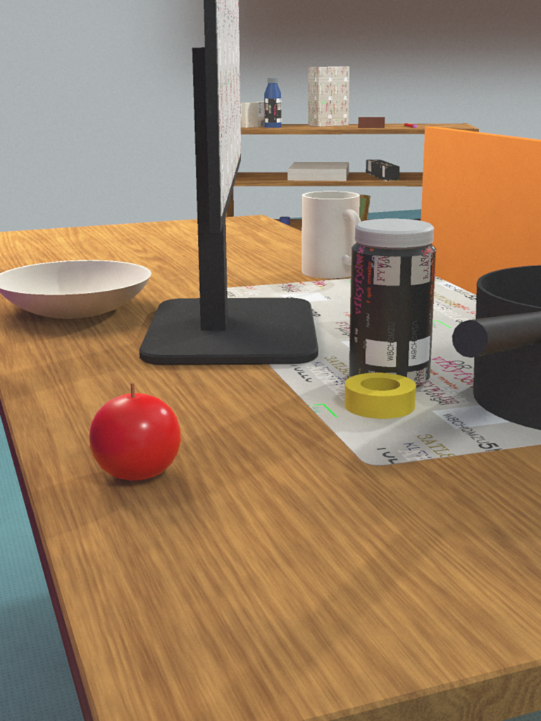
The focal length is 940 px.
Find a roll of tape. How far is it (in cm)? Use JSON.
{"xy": [380, 396], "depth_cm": 73.5}
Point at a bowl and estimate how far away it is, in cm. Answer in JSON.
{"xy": [73, 283], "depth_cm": 112.7}
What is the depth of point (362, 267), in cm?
77.5
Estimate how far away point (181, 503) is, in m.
0.60
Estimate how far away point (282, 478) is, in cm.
63.8
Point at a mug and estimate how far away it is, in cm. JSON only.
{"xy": [328, 233], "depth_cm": 119.4}
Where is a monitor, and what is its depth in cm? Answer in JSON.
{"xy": [245, 317], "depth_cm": 99.2}
